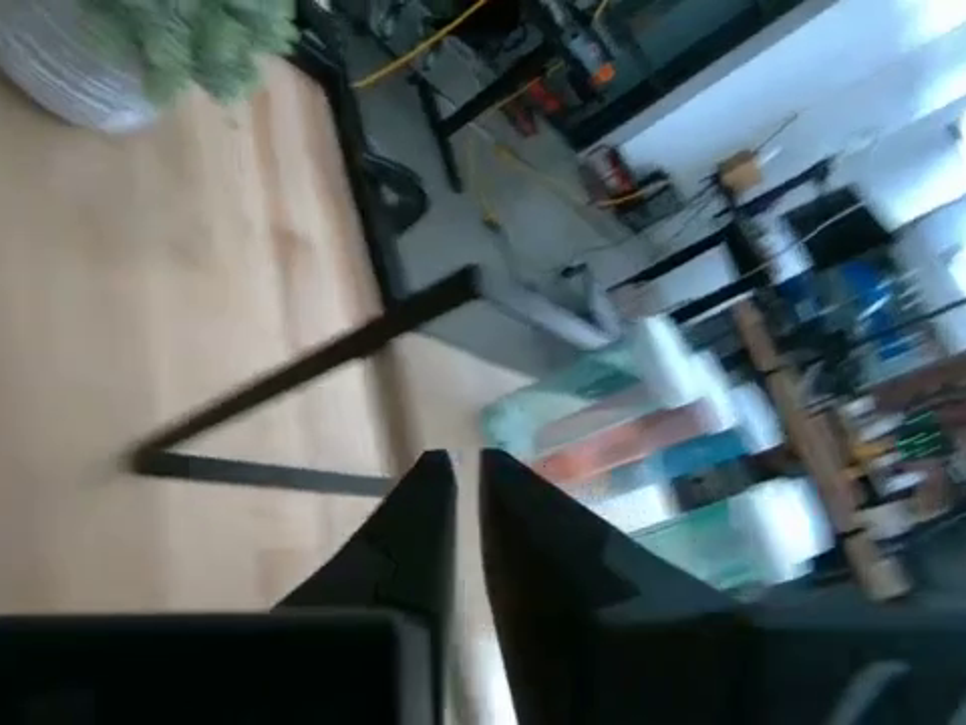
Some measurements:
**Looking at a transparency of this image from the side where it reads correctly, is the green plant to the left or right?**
left

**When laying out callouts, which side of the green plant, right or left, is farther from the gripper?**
left

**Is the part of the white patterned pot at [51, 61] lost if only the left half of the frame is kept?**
no

